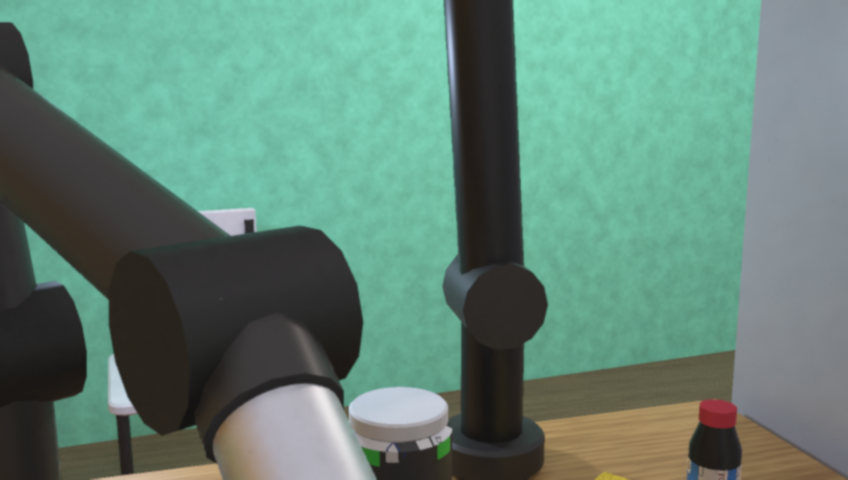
(1) Which is farther away in this picture, the jar at <404, 433> or the point at <104, 123>?
1) the point at <104, 123>
2) the jar at <404, 433>
Solution: 1)
(2) Range to the bottle at <715, 443>?
1) 120.9 inches
2) 27.2 inches
3) 57.4 inches
4) 12.9 inches
Solution: 2)
(3) I need the actual distance from the point at <556, 428> to the bottle at <715, 443>, not the on-screen one.
1) 10.5 inches
2) 17.0 inches
3) 6.5 inches
Solution: 1)
(4) Is distance camera to the point at <463, 129> smaller than 10 inches?
1) No
2) Yes
Solution: 1)
(5) How far back from the lens is the point at <497, 463>?
1) 31.7 inches
2) 45.2 inches
3) 64.5 inches
4) 92.0 inches
Solution: 1)
(6) How much farther than the point at <59, 386> is the point at <378, 3> from the camera?
1) 89.6 inches
2) 45.3 inches
Solution: 1)
